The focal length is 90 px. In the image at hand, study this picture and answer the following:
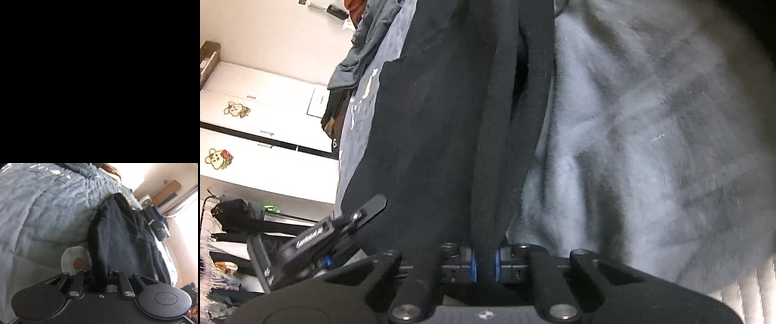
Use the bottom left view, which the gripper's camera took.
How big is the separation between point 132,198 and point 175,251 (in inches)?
50.41

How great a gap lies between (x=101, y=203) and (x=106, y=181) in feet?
2.065

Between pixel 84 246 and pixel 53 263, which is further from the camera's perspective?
pixel 84 246

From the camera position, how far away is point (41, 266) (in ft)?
0.354

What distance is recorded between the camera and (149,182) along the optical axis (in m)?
1.572

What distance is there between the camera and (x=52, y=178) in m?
0.221

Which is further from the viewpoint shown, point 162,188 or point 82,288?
point 162,188

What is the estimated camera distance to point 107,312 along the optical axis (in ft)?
0.145

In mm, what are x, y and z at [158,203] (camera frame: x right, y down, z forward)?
(1362, -979, 1745)

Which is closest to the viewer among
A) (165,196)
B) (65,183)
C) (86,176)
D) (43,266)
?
(43,266)

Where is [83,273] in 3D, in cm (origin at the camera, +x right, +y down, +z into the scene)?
(-1.9, 3.2, 9.7)

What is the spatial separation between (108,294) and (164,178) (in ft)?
8.916

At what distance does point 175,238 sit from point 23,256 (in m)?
2.072

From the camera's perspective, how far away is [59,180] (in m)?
0.239

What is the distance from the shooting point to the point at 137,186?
1641 millimetres

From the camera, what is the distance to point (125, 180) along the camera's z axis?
1.502 meters

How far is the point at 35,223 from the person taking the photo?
13.0 cm

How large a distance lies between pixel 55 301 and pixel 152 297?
2.68 inches

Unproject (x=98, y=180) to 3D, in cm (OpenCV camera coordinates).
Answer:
(-2.3, -46.1, 55.5)

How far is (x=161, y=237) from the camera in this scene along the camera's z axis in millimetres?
864

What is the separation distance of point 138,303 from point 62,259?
12.5 centimetres

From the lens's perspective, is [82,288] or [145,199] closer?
[82,288]

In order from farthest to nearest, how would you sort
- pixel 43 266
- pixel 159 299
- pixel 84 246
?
pixel 84 246 → pixel 43 266 → pixel 159 299
